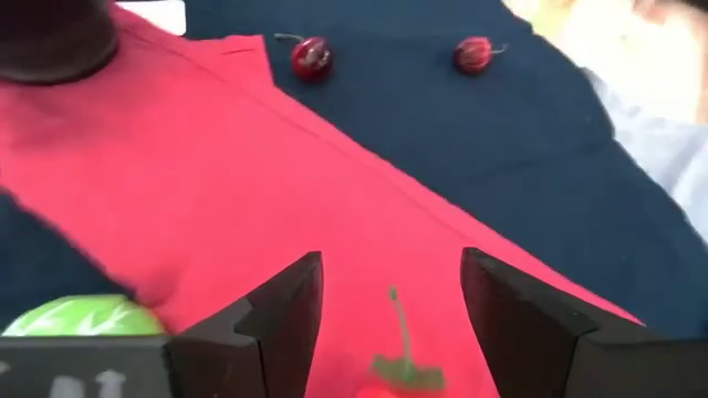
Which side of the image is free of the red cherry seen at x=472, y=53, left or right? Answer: left
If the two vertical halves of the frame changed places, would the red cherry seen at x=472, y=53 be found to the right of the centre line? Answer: no
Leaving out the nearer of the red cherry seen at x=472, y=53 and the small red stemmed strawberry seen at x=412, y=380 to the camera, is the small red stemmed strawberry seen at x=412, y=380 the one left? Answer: no
